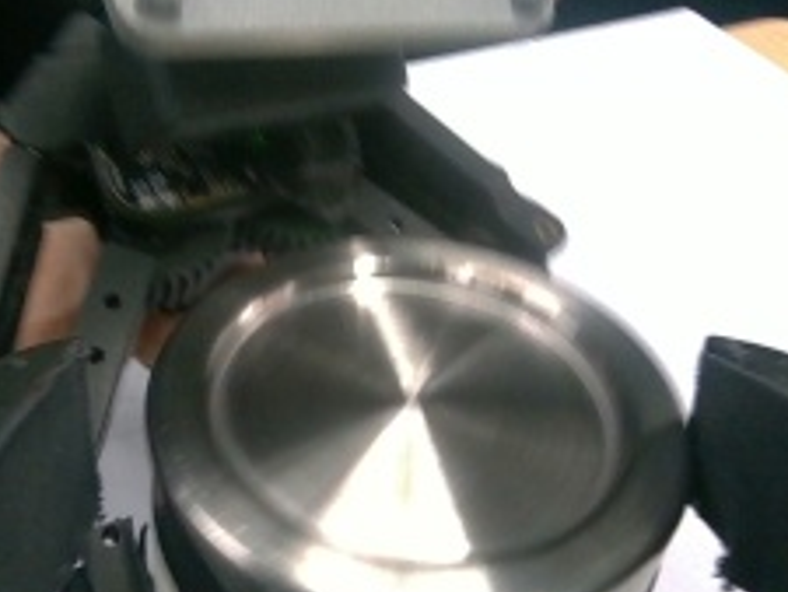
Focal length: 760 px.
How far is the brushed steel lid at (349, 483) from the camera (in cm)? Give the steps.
Real span: about 5.5 cm
Edges: (159, 493), (680, 466)
Apparent span = sqrt((680 - 159)^2 + (493 - 466)^2) = 522 px
Distance = focal length * real span / apparent span = 760 * 5.5 / 522 = 8.0 cm
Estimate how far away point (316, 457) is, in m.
0.080
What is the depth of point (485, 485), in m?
0.078
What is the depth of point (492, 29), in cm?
10.2
